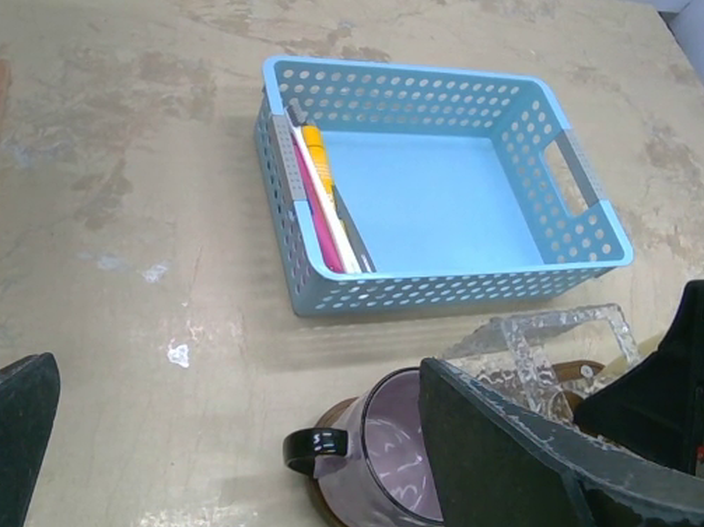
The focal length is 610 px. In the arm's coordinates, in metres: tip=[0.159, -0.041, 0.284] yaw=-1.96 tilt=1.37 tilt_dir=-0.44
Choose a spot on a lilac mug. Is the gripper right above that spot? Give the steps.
Lilac mug: pixel (360, 455)
Where the gripper would land: (142, 521)
Gap right in the picture: about 0.103 m
Gap up in the picture: about 0.023 m
Picture right, in the arm's axes = (cos(yaw), sin(yaw)) = (cos(-1.96), sin(-1.96)) = (-0.379, -0.925)
Picture up, in the arm's axes = (-sin(yaw), cos(yaw)) = (0.925, -0.379)
Move = gap right * picture right + gap up * picture up = 0.103 * (-0.379, -0.925) + 0.023 * (0.925, -0.379) = (-0.018, -0.104) m
New position = tip + move = (0.159, -0.041) + (-0.018, -0.104) = (0.141, -0.145) m
Distance to move = sqrt((-0.018)^2 + (-0.104)^2) = 0.106 m
Lined up (within 0.02 m)? 0.106 >= 0.02, so no
